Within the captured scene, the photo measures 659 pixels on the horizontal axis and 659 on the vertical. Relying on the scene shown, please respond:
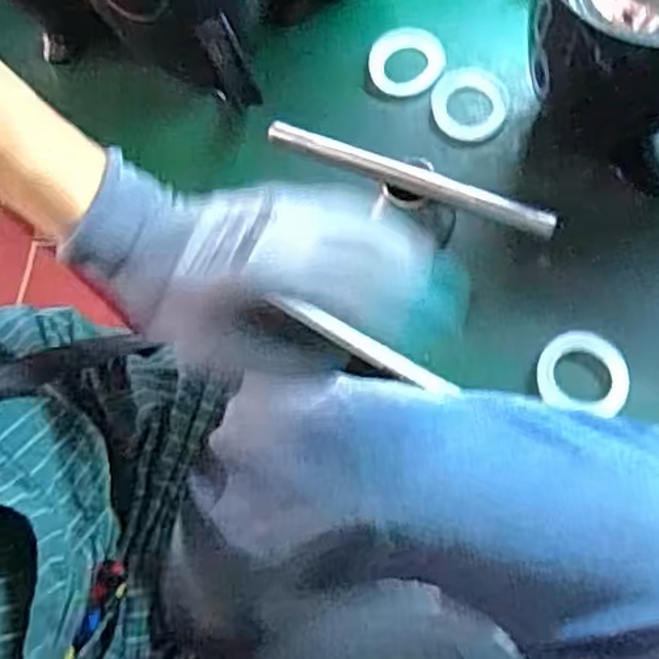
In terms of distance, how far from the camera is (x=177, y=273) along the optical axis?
0.387 metres

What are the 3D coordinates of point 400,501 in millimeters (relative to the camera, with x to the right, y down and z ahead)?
(38, 82, 419)

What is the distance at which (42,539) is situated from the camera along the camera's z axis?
0.386 meters

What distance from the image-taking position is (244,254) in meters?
0.370

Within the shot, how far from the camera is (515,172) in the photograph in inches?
22.94

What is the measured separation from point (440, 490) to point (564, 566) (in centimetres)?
6.8

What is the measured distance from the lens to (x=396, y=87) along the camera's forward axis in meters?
0.602

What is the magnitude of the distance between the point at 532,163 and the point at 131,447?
0.339 m

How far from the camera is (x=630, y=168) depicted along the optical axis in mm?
543

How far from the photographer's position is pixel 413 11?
0.641 metres

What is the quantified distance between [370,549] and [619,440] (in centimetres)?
13.6

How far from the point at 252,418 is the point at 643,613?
0.218 m

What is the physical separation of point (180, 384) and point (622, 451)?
242 mm

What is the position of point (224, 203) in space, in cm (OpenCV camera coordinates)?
(-5.3, -6.8, 41.3)

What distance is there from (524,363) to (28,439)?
300 millimetres

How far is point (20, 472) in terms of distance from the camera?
1.333 feet

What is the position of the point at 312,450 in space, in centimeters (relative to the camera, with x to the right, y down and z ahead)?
(-0.6, 5.9, 43.9)

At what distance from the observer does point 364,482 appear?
0.427 m
